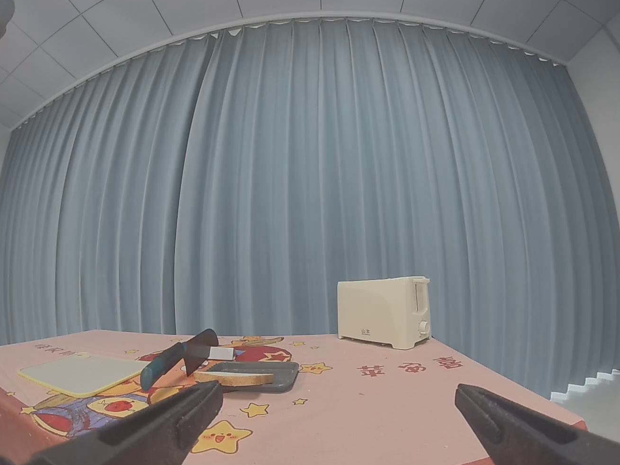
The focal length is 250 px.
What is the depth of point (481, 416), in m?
0.08
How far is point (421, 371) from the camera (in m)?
0.38
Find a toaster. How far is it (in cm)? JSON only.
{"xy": [377, 310], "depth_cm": 56.5}
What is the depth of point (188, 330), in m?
1.16
